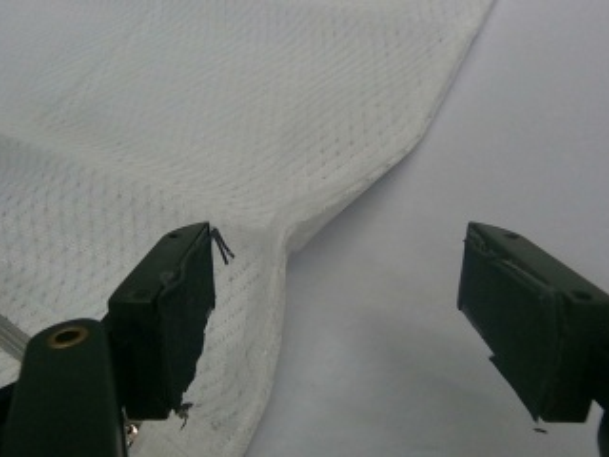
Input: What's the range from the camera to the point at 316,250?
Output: About 163 millimeters from the camera.
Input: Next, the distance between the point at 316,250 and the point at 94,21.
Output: About 230 millimeters.
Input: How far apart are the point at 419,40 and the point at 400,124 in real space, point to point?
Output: Straight line: 59 millimeters.
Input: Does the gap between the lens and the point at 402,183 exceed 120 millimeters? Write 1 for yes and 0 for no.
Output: 1
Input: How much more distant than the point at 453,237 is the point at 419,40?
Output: Just about 57 millimeters.
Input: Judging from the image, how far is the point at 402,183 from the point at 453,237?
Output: Around 31 millimeters.
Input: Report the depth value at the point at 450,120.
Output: It's roughly 187 millimeters from the lens.
